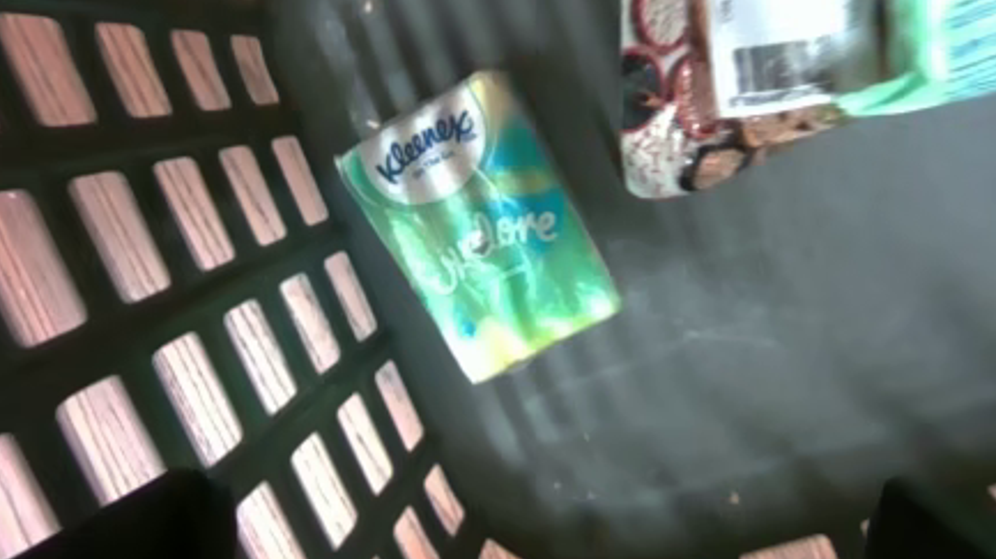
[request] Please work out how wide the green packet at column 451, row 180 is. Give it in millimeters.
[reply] Close to 50 mm.
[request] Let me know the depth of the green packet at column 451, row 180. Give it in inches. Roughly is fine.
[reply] That's 8 in.
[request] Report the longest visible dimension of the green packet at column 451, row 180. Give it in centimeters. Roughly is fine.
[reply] Around 7 cm, longest side.
